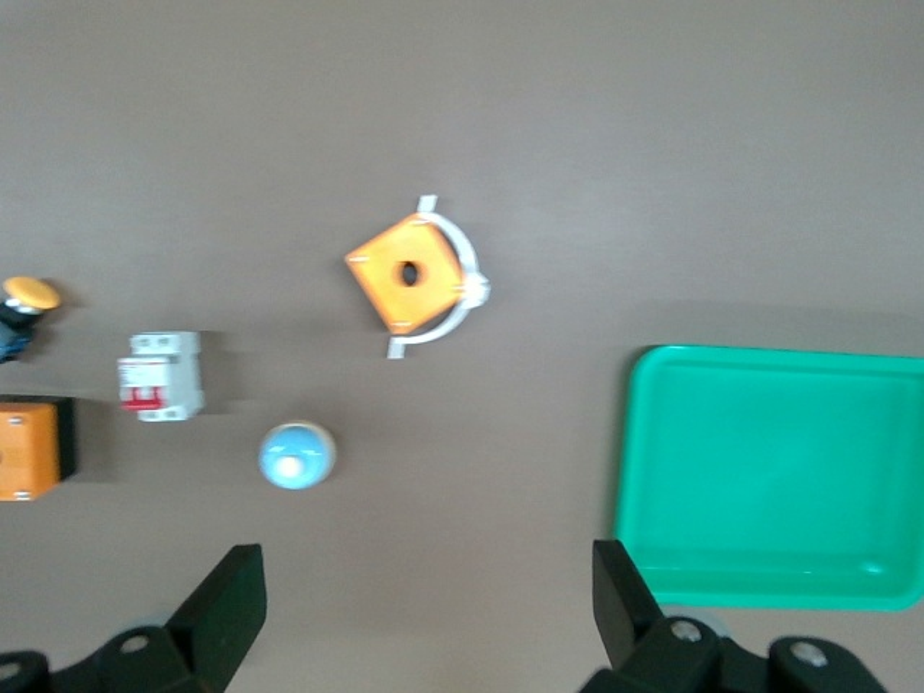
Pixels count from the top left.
Q: 100 millimetres wide hole, the circuit breaker @ (159, 378) pass or not
A: yes
Q: the depth at the circuit breaker @ (159, 378)?
A: 463 millimetres
Q: What's the 3D distance the green tray @ (771, 482) to the circuit breaker @ (159, 378)?
A: 593 millimetres
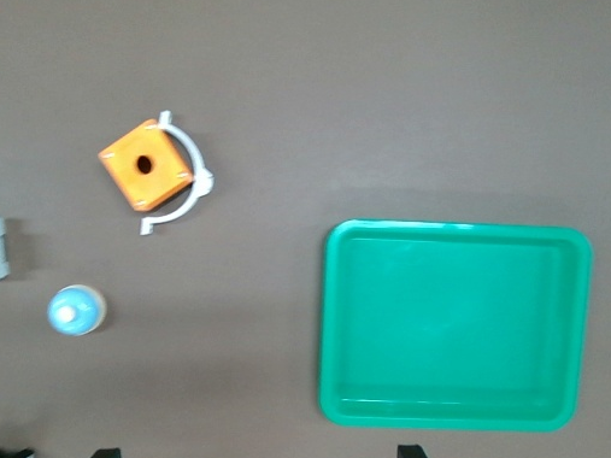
Q: 200 millimetres wide hole, the green tray pass or not
A: no
Q: the depth at the green tray?
A: 609 millimetres
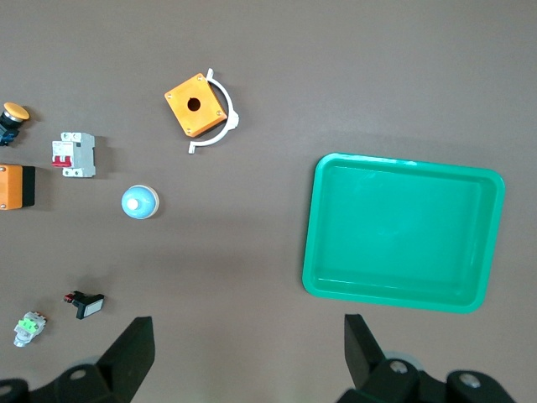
Q: the depth at the green tray?
A: 600 millimetres
